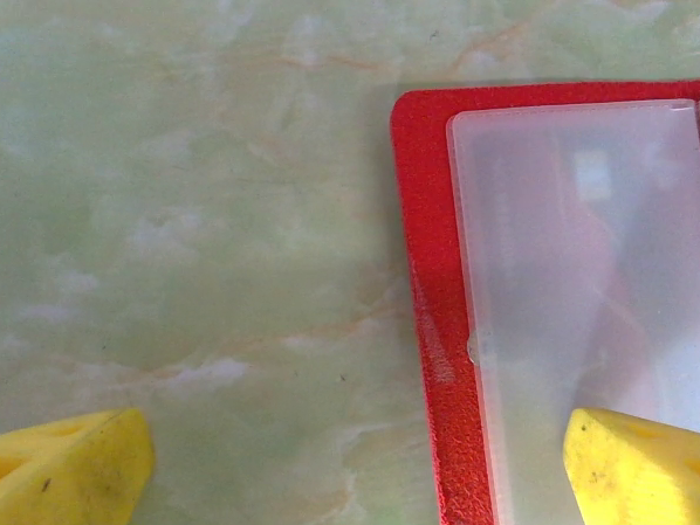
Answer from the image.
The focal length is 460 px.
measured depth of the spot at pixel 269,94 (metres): 0.100
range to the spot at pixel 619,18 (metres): 0.112
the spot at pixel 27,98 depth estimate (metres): 0.094
